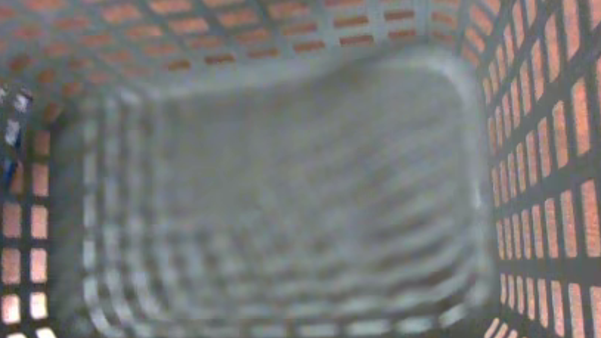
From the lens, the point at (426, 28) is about 342 mm away.
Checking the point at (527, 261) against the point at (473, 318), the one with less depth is the point at (527, 261).
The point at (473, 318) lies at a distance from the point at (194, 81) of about 290 mm.
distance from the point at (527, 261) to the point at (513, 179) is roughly 52 mm
